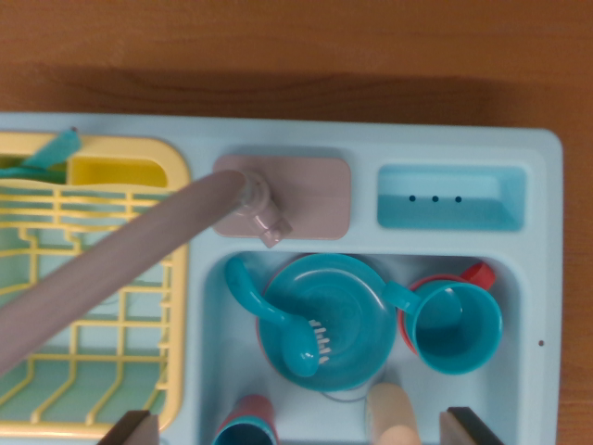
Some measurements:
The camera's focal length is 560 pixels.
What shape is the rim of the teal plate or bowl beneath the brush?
Round
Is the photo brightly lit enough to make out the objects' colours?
Yes, the lighting is bright enough to see the colours clearly.
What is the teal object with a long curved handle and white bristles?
A toy dish brush
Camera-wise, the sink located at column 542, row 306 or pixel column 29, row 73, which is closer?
The sink located at column 542, row 306 is nearer.
